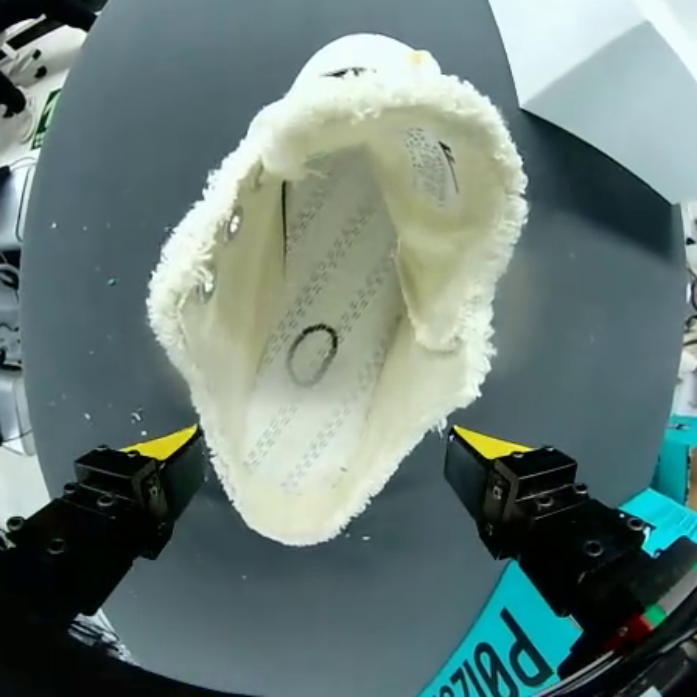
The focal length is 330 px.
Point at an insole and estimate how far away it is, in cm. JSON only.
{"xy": [329, 343], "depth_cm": 16.4}
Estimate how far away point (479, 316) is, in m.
0.076
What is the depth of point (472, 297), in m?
0.075
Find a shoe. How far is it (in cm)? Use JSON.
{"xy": [324, 285], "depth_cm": 16.2}
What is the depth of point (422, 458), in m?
0.187
